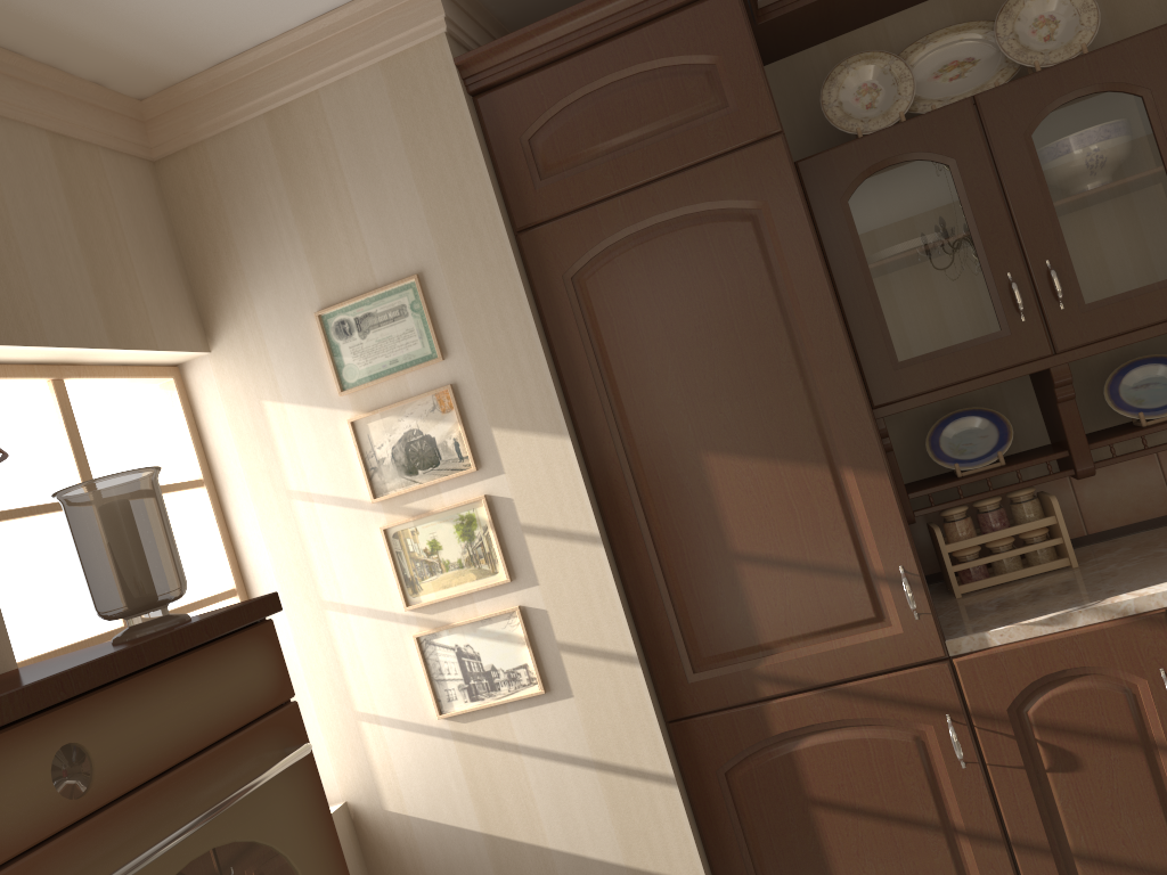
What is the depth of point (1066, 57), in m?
2.235
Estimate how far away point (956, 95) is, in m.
2.342
